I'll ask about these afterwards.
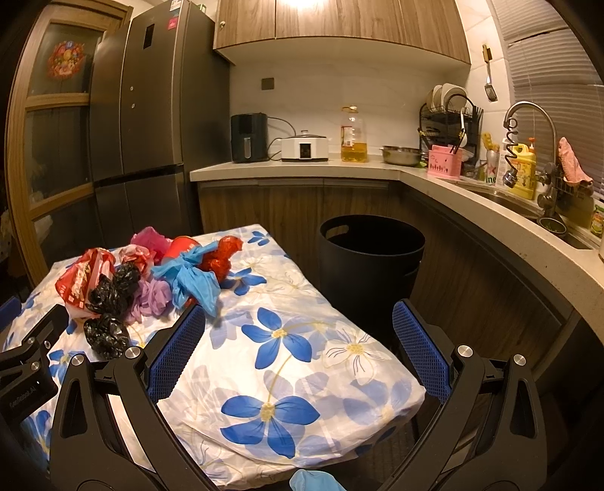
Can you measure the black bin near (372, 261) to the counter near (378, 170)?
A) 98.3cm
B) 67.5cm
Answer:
B
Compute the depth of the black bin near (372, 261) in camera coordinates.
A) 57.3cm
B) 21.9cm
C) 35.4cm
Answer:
C
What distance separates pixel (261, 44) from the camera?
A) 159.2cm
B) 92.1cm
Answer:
B
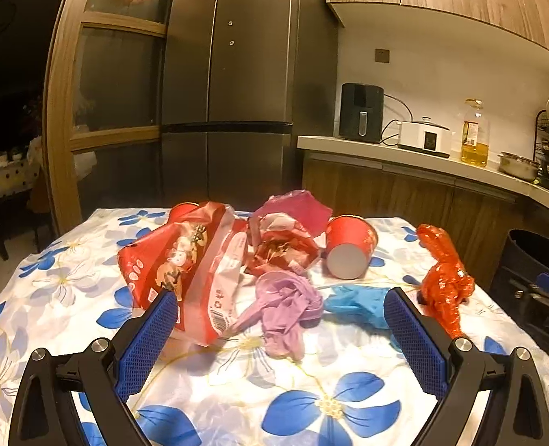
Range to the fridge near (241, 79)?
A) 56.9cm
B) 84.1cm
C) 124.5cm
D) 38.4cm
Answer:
B
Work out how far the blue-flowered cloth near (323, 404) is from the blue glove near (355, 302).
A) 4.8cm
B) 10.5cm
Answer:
B
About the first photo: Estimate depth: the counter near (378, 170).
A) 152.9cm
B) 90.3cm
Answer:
B
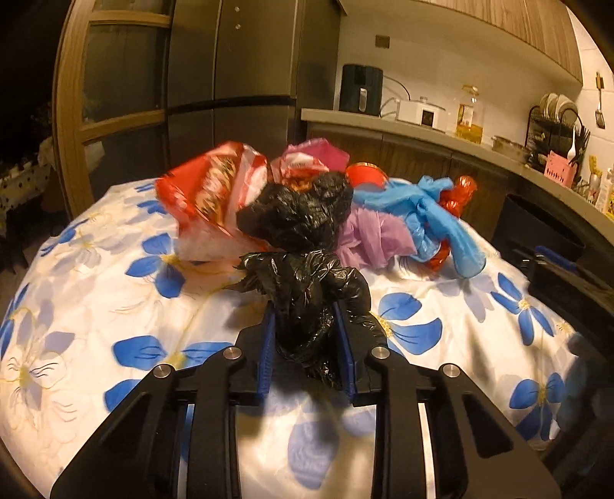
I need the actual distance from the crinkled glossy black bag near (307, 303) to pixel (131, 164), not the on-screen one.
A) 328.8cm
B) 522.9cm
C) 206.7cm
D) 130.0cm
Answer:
D
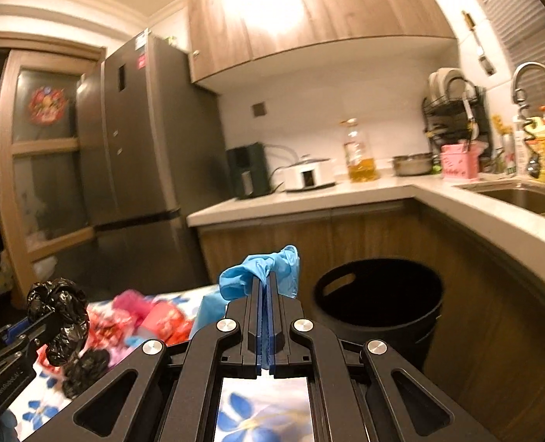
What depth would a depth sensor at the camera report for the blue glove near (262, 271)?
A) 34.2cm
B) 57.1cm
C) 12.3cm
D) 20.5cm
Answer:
C
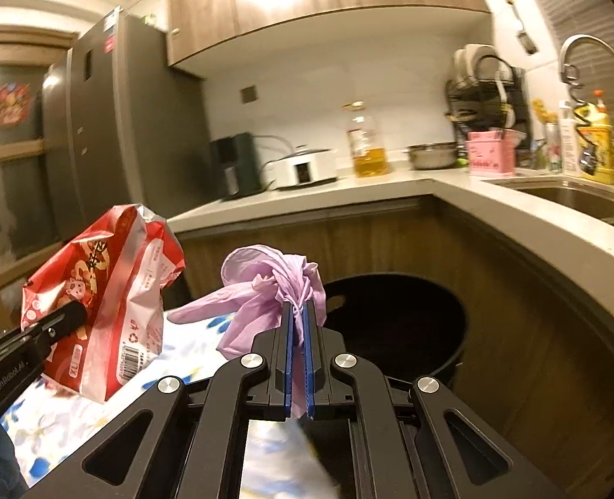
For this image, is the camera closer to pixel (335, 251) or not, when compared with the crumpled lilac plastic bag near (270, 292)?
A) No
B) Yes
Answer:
A
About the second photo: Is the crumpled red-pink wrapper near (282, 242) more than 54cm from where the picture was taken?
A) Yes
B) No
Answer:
B
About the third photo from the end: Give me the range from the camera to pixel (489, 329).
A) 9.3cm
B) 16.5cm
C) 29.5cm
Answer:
B
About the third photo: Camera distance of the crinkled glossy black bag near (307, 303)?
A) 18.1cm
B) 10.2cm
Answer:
B
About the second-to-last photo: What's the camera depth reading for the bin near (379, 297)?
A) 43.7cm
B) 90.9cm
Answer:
A
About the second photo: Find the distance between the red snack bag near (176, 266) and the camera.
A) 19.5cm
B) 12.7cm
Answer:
A
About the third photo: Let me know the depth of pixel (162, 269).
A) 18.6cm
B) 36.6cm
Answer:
A
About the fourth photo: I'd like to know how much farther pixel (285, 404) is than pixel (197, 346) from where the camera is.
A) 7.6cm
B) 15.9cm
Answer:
B
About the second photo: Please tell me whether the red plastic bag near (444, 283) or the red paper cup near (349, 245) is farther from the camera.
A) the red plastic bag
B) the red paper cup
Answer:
B
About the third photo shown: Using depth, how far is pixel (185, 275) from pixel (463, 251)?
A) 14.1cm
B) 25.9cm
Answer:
B
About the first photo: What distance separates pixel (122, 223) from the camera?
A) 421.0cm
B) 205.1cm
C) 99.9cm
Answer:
C
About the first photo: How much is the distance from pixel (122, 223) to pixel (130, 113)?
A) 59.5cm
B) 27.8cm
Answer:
A
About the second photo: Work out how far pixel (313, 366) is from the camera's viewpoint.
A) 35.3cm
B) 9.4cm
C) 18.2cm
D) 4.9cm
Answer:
C
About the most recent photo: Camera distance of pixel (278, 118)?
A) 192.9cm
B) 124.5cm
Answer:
B
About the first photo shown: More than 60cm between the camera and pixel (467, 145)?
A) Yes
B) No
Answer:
A
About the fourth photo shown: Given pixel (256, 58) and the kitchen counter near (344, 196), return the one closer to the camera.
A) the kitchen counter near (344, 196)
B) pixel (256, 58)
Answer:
A
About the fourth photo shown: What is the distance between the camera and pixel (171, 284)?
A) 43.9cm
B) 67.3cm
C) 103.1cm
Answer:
C
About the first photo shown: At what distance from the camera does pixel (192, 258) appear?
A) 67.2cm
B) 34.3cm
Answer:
B
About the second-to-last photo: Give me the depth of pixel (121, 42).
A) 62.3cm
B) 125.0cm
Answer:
B
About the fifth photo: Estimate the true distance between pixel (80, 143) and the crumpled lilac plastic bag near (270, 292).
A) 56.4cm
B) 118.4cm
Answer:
B
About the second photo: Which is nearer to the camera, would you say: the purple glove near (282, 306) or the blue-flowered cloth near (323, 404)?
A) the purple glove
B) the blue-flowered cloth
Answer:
B
